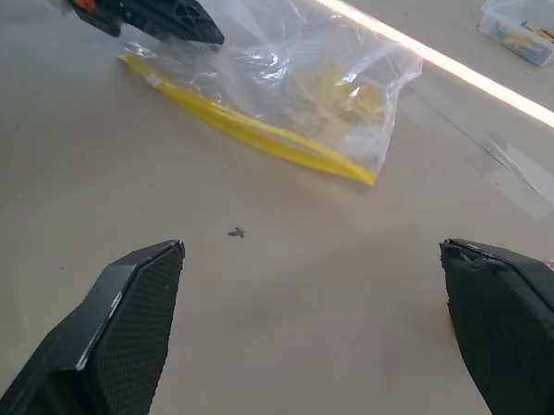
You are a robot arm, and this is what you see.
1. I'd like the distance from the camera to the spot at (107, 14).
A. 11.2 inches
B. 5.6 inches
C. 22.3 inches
A
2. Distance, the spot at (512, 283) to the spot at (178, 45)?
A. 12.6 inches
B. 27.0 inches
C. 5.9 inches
A
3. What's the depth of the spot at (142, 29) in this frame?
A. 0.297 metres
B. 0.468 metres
A
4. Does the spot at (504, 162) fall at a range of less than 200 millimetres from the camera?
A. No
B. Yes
A
